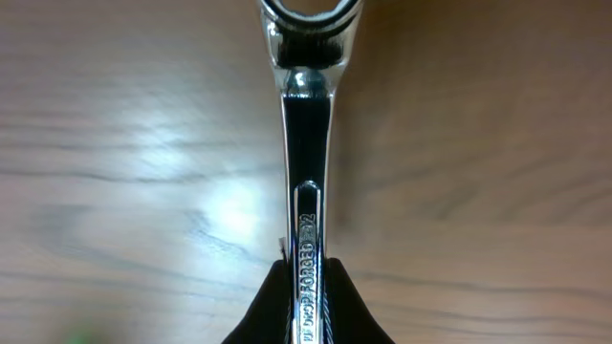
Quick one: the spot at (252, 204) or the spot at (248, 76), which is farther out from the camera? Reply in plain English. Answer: The spot at (252, 204) is the more distant one.
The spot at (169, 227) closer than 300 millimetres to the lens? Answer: Yes
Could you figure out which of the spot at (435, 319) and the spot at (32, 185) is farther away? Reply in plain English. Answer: Looks like the spot at (435, 319).
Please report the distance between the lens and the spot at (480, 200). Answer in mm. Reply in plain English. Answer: It's about 154 millimetres away.
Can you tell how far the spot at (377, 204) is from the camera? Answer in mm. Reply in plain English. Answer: Roughly 154 millimetres from the viewpoint.
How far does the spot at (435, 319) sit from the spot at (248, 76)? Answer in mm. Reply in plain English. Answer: Estimated: 187 millimetres.
